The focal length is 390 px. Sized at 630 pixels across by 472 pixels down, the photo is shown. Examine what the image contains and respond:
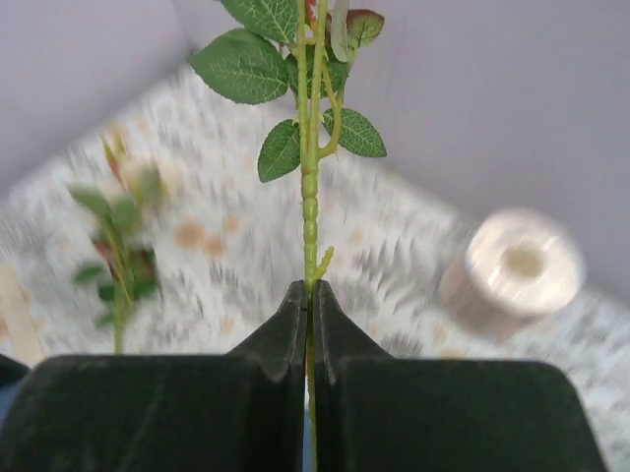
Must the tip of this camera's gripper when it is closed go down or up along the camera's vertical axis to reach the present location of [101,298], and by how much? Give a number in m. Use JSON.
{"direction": "down", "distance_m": 0.048}

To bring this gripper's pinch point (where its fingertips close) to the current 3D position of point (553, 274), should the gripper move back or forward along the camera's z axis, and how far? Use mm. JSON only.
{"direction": "forward", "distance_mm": 199}

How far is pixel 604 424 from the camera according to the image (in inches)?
15.24

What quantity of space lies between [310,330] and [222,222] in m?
0.412

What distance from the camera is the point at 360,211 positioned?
49.9cm

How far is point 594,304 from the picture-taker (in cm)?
44.5

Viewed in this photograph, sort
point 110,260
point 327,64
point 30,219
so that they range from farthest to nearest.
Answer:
point 30,219, point 110,260, point 327,64

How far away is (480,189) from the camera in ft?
1.628

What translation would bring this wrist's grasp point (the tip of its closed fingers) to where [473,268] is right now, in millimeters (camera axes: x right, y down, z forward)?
(150, 8, 213)

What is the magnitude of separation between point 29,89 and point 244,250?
1.262 feet

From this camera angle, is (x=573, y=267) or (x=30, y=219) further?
(x=30, y=219)

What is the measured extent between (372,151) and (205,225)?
1.196ft

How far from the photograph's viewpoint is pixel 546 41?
333 millimetres

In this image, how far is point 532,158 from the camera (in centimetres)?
42.0

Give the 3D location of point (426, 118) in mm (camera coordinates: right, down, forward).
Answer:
(137, -150, 473)

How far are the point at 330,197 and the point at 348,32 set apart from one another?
1.242 ft

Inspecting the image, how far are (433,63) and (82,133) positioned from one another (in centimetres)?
49.1

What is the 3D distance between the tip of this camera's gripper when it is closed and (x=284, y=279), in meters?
0.310

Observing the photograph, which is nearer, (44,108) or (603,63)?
(603,63)

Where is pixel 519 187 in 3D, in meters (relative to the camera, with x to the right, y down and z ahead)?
(0.243, -0.063, 0.457)

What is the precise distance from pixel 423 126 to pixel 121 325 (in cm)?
42.9

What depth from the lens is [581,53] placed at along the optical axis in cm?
32.2

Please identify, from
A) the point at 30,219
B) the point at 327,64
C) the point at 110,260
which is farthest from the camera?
the point at 30,219

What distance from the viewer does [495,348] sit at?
0.422m

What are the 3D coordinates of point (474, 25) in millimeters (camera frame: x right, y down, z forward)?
(150, -203, 360)

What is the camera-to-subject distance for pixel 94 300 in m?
0.443

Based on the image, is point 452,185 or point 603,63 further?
point 452,185
